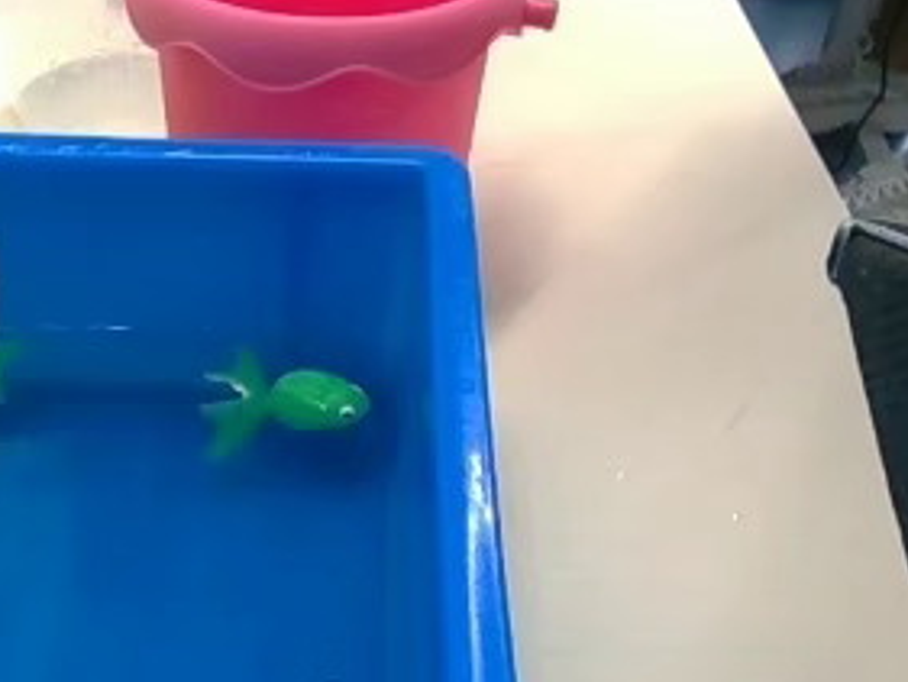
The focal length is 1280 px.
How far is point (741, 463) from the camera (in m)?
0.33
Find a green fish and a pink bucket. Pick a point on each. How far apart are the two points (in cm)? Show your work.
Green fish: at (315, 405), depth ≈ 31.2 cm
Pink bucket: at (269, 50), depth ≈ 32.5 cm
Offset in the image plane ≈ 9.1 cm
Depth offset = 32.5 − 31.2 = 1.3 cm
Distance = √(offset in the image plane² + depth offset²) = √(9.1² + 1.3²) = 9.2 cm
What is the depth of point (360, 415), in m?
0.32
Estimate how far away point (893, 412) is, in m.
0.09
